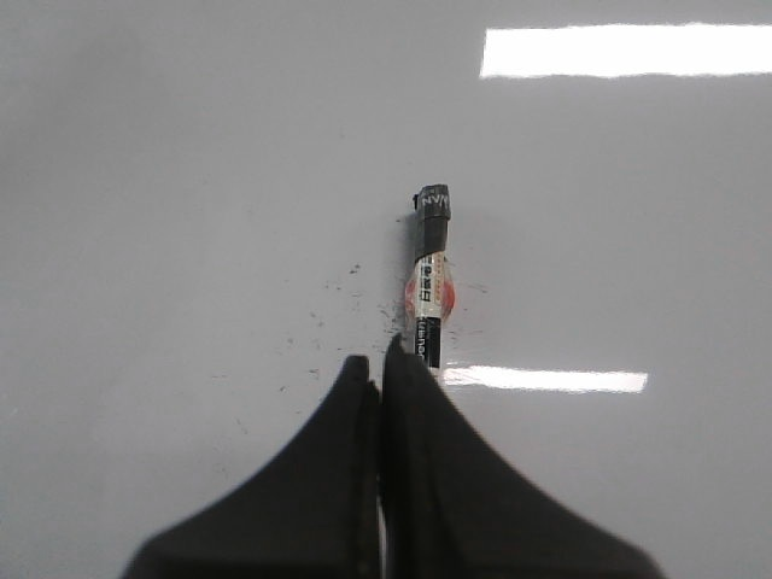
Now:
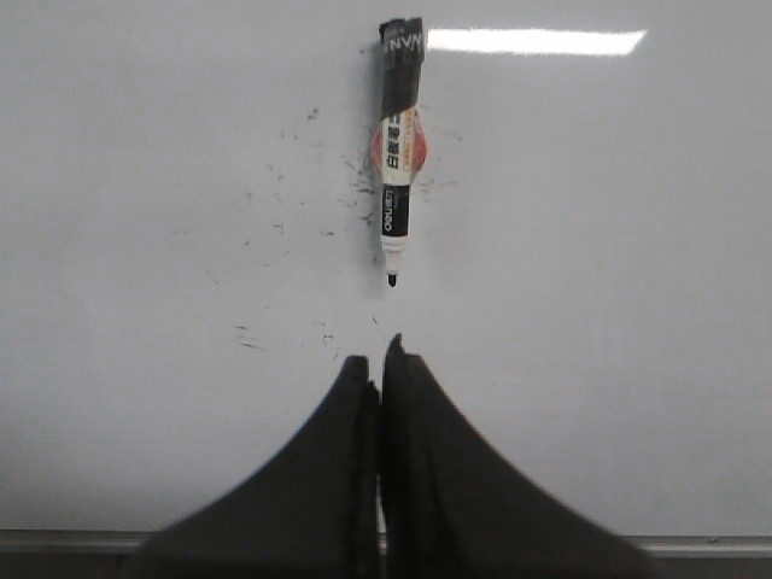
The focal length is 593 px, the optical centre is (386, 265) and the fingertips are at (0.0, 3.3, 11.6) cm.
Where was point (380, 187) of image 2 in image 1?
[413, 326]
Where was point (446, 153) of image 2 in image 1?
[474, 304]
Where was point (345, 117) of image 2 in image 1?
[383, 272]
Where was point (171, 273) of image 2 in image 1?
[203, 418]
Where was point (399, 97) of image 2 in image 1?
[430, 240]
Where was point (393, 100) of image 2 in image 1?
[425, 243]
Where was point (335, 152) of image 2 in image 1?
[373, 302]
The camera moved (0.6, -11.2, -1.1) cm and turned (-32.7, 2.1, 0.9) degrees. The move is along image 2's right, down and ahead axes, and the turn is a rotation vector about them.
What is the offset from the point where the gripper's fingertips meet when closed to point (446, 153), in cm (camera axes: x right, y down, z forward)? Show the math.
In image 1: (474, 304)
Lens distortion: small
Without the rotation = (474, 304) rotated by (32.7, -2.1, -0.9) degrees = (460, -64)
Shift in y = -64 - 153 = -217 px
Pixels from centre = -64 - 265 = -329 px
Depth = (focal length · move down - pixels from centre · move ahead) / shift = (593 · (-11.2) - (-329) · (-1.1)) / (-217) = (-6641.6 - 361.9) / (-217) = -7003.5 / (-217) = 32.3 cm
Right of the camera = (x - centre x) · depth / focal length = (446 - 386) · 32.3 / 593 = 3.3 cm
Down from the camera = (y - centre y) · depth / focal length = (153 - 265) · 32.3 / 593 = -6.1 cm
From the fingertips = (right, down, depth) - fingertips = (3.3, -6.1, 32.3) - (0.0, 3.3, 11.6) = (3.3, -9.4, 20.7) cm
Between the fingers? no
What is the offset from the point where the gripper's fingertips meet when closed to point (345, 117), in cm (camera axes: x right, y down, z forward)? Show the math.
In image 1: (383, 272)
Lens distortion: small
Without the rotation = (383, 272) rotated by (32.7, -2.1, -0.9) degrees = (355, -106)
Shift in y = -106 - 117 = -223 px
Pixels from centre = -106 - 265 = -371 px
Depth = (focal length · move down - pixels from centre · move ahead) / shift = (593 · (-11.2) - (-371) · (-1.1)) / (-223) = (-6641.6 - 408.1) / (-223) = -7049.7 / (-223) = 31.6 cm
Right of the camera = (x - centre x) · depth / focal length = (345 - 386) · 31.6 / 593 = -2.2 cm
Down from the camera = (y - centre y) · depth / focal length = (117 - 265) · 31.6 / 593 = -7.9 cm
From the fingertips = (right, down, depth) - fingertips = (-2.2, -7.9, 31.6) - (0.0, 3.3, 11.6) = (-2.2, -11.2, 20.0) cm
Between the fingers? no
